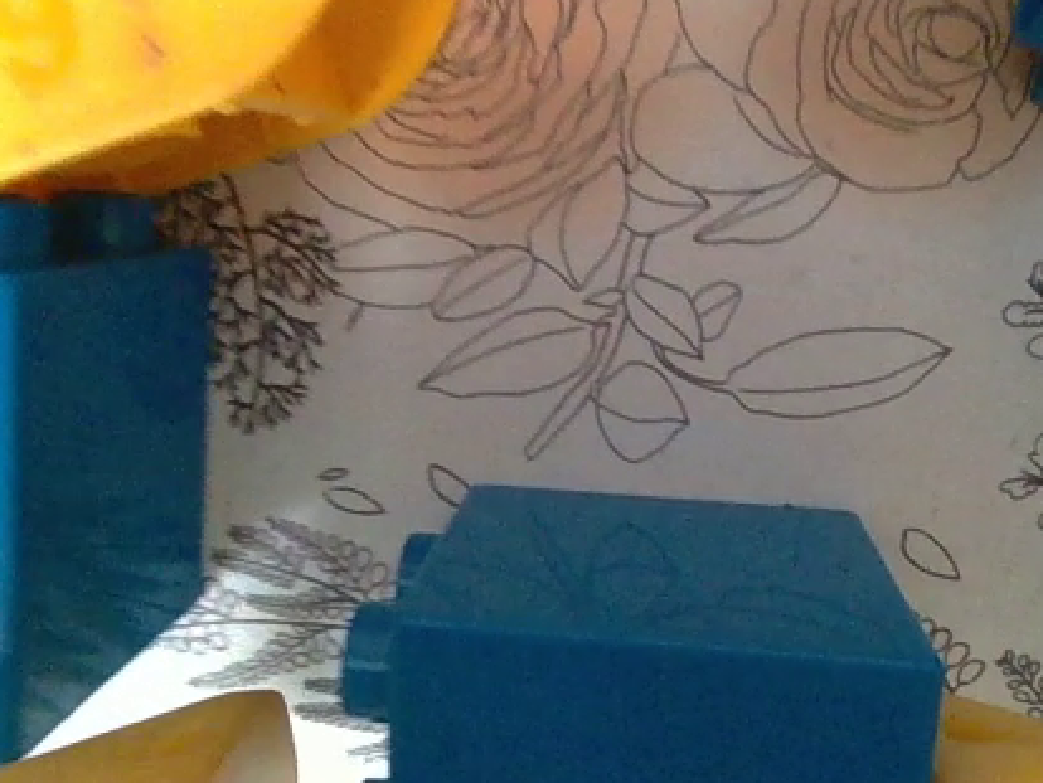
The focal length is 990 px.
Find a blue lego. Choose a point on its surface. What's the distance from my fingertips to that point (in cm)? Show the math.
Where the fingertips would meet: at (566, 733), depth ≈ 9.3 cm
Blue lego: at (661, 706), depth ≈ 6.7 cm
Ahead = object depth − fingertip depth = 6.7 − 9.3 = -2.6 cm
Right of the fingertips ≈ 0.6 cm
Down from the fingertips ≈ -1.2 cm
Straight-line distance = √(ahead² + right² + down²) = √((-2.6)² + 0.6² + (-1.2)²) = 2.9 cm
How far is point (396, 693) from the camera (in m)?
0.069
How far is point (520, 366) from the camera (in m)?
0.097
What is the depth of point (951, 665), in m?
0.098
